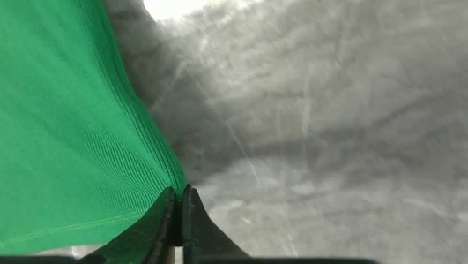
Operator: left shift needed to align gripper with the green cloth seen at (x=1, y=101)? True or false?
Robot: true
